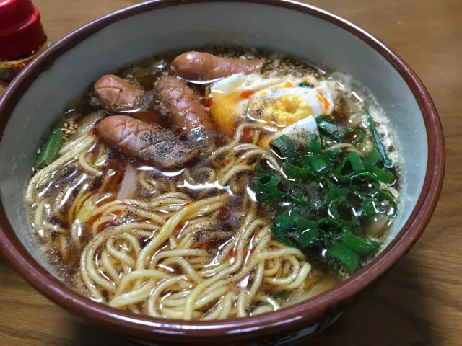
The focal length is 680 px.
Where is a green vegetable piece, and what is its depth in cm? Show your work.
Location: (378, 142)
Edge pixels: (366, 110), (388, 167)
Apparent span = sqrt((388 - 366)^2 + (167 - 110)^2) = 61 px
Physical span: about 2.6 cm
Distance = focal length * physical span / apparent span = 680 * 2.6 / 61 = 29.0 cm
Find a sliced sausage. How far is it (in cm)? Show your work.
Location: (145, 141)
Edge pixels: (98, 124), (193, 158)
Apparent span = sqrt((193 - 98)^2 + (158 - 124)^2) = 101 px
Physical span: about 4.3 cm
Distance = focal length * physical span / apparent span = 680 * 4.3 / 101 = 29.0 cm
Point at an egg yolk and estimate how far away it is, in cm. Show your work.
Location: (280, 109)
Edge pixels: (248, 111), (312, 109)
Apparent span = sqrt((312 - 248)^2 + (111 - 109)^2) = 64 px
Physical span: about 2.9 cm
Distance = focal length * physical span / apparent span = 680 * 2.9 / 64 = 30.8 cm
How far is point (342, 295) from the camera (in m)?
0.220
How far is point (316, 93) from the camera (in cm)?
31.1
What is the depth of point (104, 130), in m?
0.297
